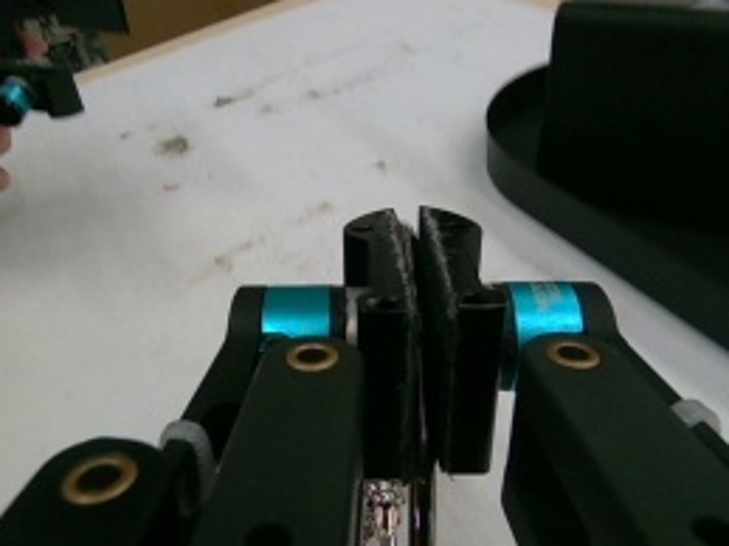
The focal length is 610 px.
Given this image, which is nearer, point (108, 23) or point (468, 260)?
point (468, 260)

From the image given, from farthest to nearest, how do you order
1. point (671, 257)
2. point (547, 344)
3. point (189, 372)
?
point (189, 372), point (671, 257), point (547, 344)

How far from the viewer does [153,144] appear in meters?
0.445

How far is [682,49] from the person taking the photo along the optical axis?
0.915 ft

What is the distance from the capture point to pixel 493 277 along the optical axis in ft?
0.977

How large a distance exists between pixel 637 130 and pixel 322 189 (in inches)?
6.89

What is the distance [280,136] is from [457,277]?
0.357m

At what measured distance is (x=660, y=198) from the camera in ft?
1.017

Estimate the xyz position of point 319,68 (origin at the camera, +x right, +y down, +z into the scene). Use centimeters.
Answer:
(-3.7, -16.6, 50.5)

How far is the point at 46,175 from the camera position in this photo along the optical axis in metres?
0.430

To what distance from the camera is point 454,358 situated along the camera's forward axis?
87 mm

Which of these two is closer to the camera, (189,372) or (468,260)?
(468,260)

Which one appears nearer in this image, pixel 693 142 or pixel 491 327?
pixel 491 327

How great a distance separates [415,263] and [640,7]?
24.7 cm

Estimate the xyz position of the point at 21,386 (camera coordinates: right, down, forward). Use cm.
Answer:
(-16.2, 5.4, 28.3)

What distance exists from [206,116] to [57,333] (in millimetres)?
222

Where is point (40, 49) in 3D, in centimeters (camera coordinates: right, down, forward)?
(-17.4, -12.0, 32.9)

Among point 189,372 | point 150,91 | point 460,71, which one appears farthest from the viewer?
point 150,91

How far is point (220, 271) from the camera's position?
327 mm

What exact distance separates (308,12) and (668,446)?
2.032 ft

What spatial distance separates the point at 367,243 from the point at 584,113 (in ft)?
0.812

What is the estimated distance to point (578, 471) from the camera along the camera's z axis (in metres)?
0.061

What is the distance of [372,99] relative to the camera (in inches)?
17.77
